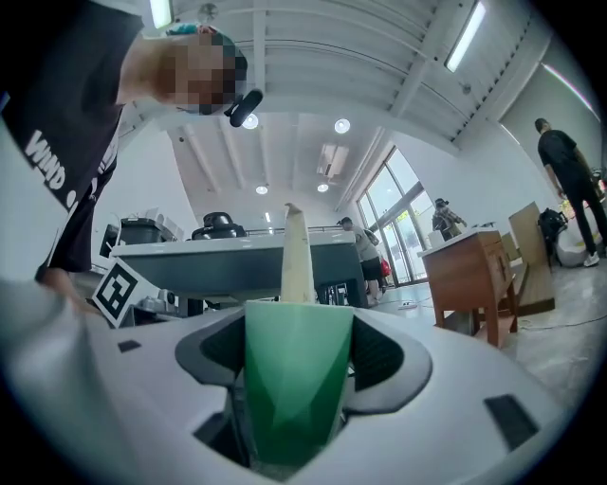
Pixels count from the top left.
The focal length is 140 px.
What's the camera's distance to point (417, 169), in cm? Digits only.
Answer: 296
If you stretched a string from point (255, 196) straight to point (422, 234), how long would it be, in cm? Digits only.
Answer: 757
So how far away from us is point (176, 255) in this picture, in cm? Digits only.
Answer: 26
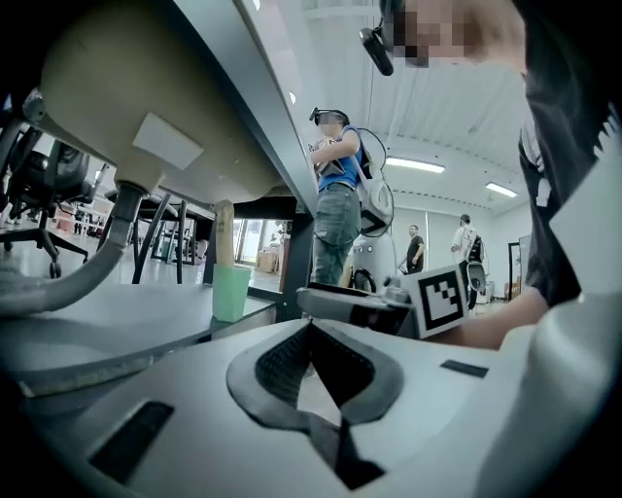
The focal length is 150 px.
What's the camera's distance to point (262, 234), in cm? Digits only.
Answer: 463
If you stretched a string from point (229, 251) straight to point (442, 258), how long would it be, in cm? Digits only.
Answer: 504
So how far away from us is point (229, 251) in this picture, in cm? Digits only.
Answer: 25
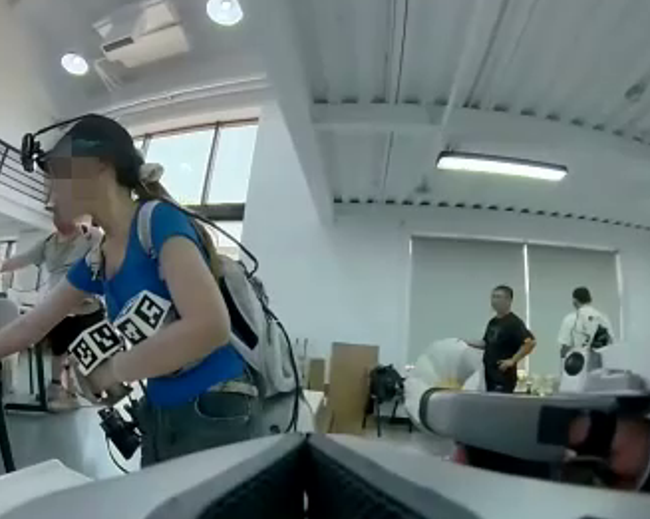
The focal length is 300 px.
What's the camera's distance to point (352, 134), in cm? Digits only.
Answer: 267
If you stretched a string from point (495, 261) straight to point (428, 289), how long would it be, in cm? Digits only.
Answer: 107
So how far away from us is point (199, 122) in this picture, in cm? Digits only.
Answer: 510
